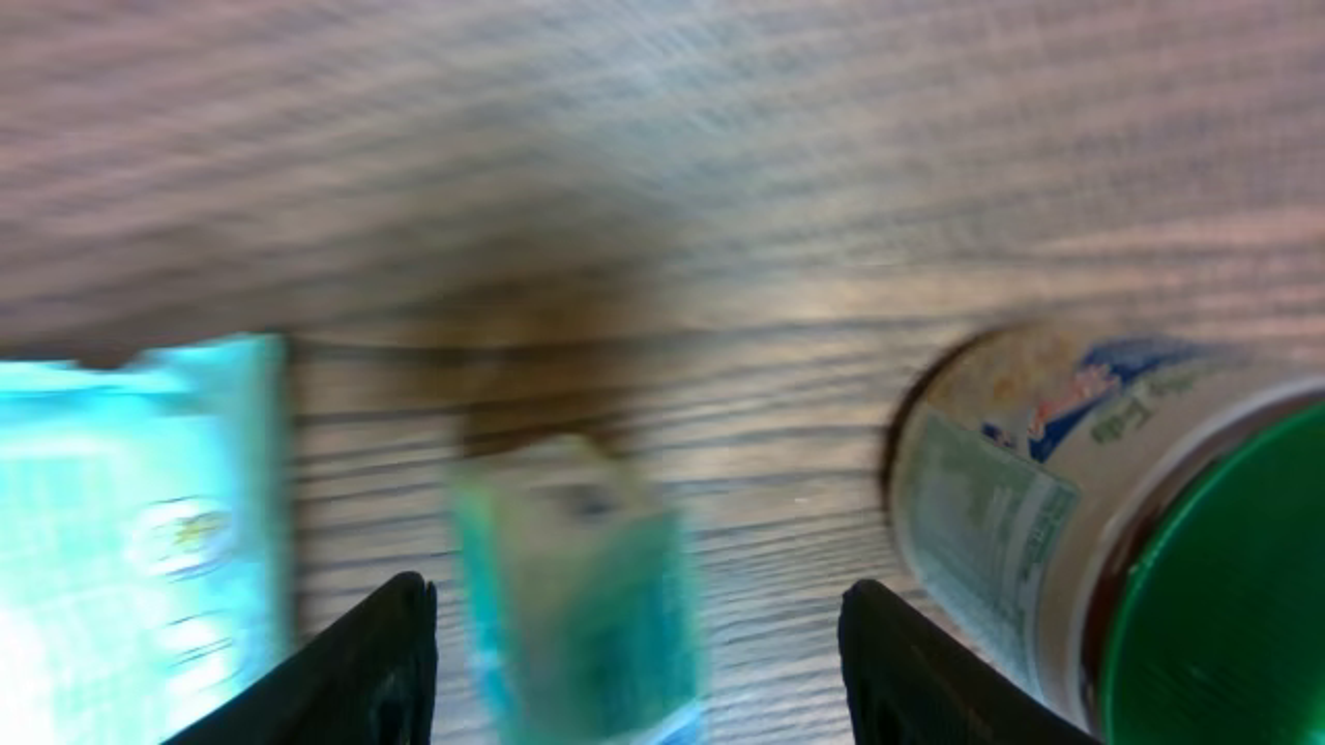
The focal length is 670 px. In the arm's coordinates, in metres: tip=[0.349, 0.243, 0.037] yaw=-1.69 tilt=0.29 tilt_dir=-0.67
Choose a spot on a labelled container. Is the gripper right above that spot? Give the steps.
Labelled container: at (1106, 454)
Going straight down, the gripper lands at: (651, 601)
Offset right in the picture ≈ 0.061 m
Offset up in the picture ≈ 0.024 m
Picture right, in the arm's axes = (cos(yaw), sin(yaw)) = (cos(-1.69), sin(-1.69)) = (-0.119, -0.993)
Picture up, in the arm's axes = (-sin(yaw), cos(yaw)) = (0.993, -0.119)
Move = offset right × picture right + offset up × picture up = 0.061 × (-0.119, -0.993) + 0.024 × (0.993, -0.119) = (0.017, -0.063) m
New position = tip + move = (0.349, 0.243) + (0.017, -0.063) = (0.366, 0.180) m
Length of the move = √(0.017² + (-0.063)²) = 0.065 m
Lined up (within 0.02 m)? 0.065 ≥ 0.02, so no
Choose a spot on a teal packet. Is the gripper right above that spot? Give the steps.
Teal packet: at (145, 534)
Going straight down, the gripper lands at: (651, 601)
Offset right in the picture ≈ -0.074 m
Offset up in the picture ≈ 0.009 m
Picture right, in the arm's axes = (cos(yaw), sin(yaw)) = (cos(-1.69), sin(-1.69)) = (-0.119, -0.993)
Picture up, in the arm's axes = (-sin(yaw), cos(yaw)) = (0.993, -0.119)
Move = offset right × picture right + offset up × picture up = -0.074 × (-0.119, -0.993) + 0.009 × (0.993, -0.119) = (0.018, 0.072) m
New position = tip + move = (0.349, 0.243) + (0.018, 0.072) = (0.367, 0.315) m
Length of the move = √(0.018² + 0.072²) = 0.074 m
Lined up (within 0.02 m)? 0.074 ≥ 0.02, so no
